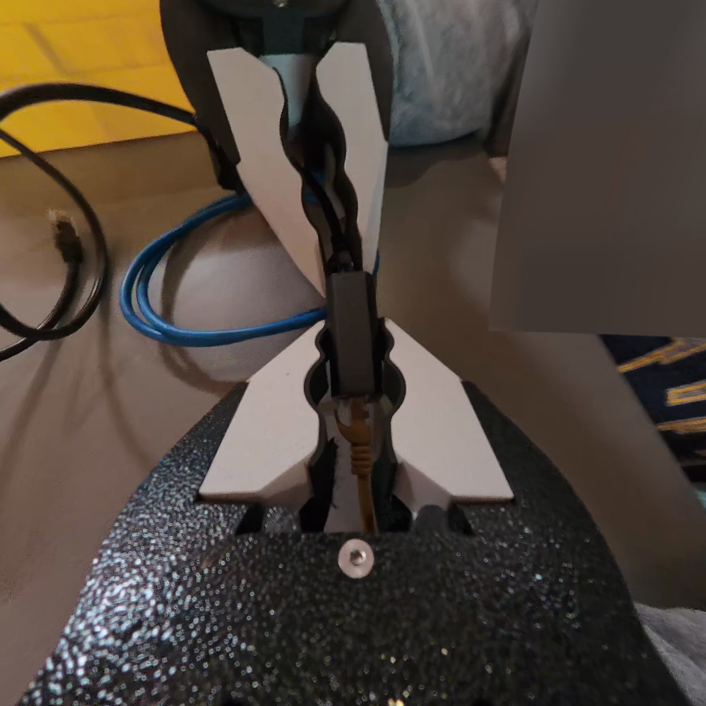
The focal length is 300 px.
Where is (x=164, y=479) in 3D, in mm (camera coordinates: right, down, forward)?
(-42, 28, 66)

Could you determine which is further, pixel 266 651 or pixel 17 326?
pixel 17 326

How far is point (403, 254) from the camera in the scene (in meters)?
0.220

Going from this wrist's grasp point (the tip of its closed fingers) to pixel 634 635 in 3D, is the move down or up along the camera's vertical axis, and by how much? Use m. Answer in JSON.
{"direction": "down", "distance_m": 0.058}

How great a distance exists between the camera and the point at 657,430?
0.175m

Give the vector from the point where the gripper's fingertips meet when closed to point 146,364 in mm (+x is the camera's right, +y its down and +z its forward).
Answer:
(-128, 23, 31)

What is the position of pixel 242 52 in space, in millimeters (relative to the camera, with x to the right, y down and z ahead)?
(-43, -117, 116)

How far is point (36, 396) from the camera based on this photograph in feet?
0.571

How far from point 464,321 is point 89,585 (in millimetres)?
200

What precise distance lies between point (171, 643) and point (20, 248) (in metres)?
0.301

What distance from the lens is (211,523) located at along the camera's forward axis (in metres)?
0.058

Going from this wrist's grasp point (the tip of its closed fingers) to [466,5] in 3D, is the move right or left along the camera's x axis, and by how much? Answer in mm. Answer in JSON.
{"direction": "right", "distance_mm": 79}

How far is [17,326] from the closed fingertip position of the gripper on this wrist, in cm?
17.6

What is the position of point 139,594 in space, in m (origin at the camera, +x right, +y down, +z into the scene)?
(-0.035, 0.040, 0.048)

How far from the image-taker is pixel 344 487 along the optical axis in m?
0.159

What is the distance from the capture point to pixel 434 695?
37 millimetres

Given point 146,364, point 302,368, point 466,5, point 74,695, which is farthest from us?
point 466,5

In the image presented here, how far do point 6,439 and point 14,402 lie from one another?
2.1 cm

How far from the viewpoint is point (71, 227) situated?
0.209 meters

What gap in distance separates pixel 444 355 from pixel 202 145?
277 millimetres

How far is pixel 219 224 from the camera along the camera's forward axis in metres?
0.227

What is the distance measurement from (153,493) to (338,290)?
0.285ft

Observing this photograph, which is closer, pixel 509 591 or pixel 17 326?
pixel 509 591

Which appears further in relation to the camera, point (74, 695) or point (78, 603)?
point (78, 603)

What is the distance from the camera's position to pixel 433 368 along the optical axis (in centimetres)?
10.1

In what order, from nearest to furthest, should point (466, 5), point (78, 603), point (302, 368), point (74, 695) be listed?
point (74, 695) → point (302, 368) → point (78, 603) → point (466, 5)

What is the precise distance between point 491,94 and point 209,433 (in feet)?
1.055
